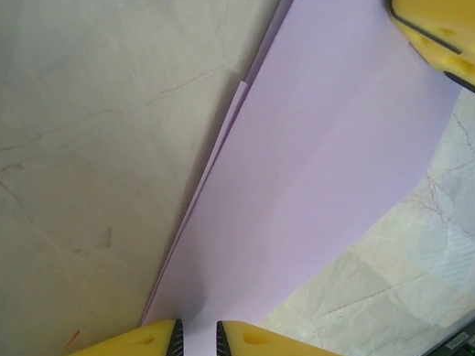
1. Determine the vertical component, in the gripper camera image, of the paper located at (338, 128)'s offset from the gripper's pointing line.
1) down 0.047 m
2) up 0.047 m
2) up 0.047 m
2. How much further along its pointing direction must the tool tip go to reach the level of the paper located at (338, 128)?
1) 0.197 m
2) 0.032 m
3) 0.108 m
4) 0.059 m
2) 0.032 m
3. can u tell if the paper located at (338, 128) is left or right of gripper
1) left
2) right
2) right
